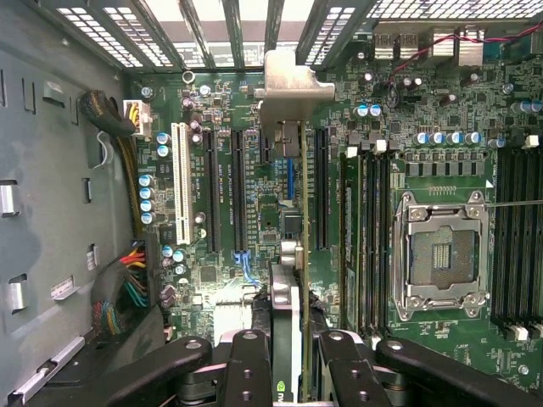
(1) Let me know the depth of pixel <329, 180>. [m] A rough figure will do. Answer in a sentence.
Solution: The depth is 0.25 m.
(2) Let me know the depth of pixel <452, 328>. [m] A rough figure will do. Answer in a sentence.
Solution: The depth is 0.27 m.
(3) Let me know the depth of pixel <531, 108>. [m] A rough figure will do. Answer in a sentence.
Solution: The depth is 0.25 m.
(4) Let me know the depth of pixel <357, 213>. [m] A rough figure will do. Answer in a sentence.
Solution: The depth is 0.25 m.
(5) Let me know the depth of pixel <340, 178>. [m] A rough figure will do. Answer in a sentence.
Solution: The depth is 0.25 m.
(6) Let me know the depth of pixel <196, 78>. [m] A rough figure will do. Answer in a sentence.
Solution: The depth is 0.24 m.
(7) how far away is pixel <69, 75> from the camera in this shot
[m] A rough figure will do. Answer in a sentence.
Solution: The depth is 0.17 m.
